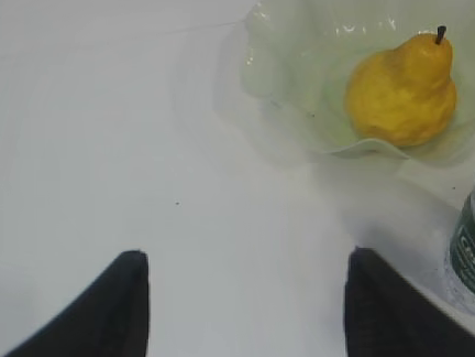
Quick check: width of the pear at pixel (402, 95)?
7.0 cm

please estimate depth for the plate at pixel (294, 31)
45.0 cm

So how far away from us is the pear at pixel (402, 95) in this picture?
35.2 cm

